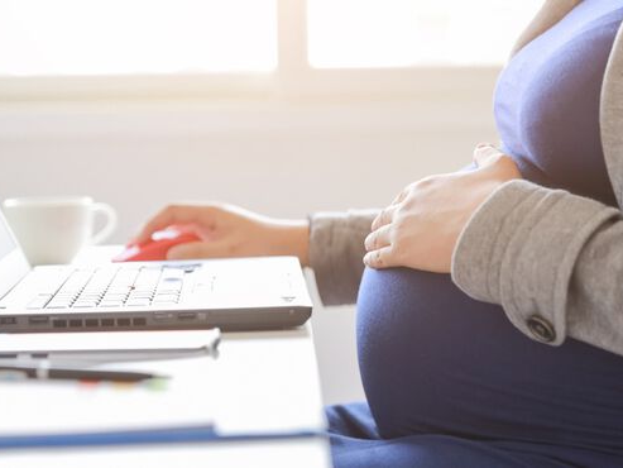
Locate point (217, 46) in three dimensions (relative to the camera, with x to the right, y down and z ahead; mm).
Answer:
(-165, -330, 1779)

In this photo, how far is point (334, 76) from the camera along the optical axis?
68.4 inches

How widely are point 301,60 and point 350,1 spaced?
0.15m

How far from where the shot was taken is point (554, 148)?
807mm

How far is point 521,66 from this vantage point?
93cm

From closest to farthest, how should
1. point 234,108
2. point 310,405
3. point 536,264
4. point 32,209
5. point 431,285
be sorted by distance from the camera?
point 310,405 < point 536,264 < point 431,285 < point 32,209 < point 234,108

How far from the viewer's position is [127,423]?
0.53 m

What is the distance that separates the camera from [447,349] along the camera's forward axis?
31.4 inches

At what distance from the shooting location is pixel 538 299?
2.28 ft

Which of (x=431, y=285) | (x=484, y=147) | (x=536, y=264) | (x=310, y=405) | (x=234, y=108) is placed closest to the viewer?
(x=310, y=405)

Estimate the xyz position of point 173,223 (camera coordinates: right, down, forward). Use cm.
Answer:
(-16, -1, 119)

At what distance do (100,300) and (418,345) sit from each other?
0.26m

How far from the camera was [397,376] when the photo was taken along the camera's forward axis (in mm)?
825

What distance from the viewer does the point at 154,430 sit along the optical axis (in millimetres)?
500

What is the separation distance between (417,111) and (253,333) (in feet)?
3.26

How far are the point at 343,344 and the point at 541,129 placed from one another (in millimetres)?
980

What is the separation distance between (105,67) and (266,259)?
33.2 inches

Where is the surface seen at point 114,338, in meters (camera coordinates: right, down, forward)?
(-0.14, 0.07, 0.72)

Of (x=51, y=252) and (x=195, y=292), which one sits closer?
(x=195, y=292)

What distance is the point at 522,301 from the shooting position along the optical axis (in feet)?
2.31

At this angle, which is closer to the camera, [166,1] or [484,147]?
[484,147]

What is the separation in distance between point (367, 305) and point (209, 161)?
0.86m

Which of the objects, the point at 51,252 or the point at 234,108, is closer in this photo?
the point at 51,252
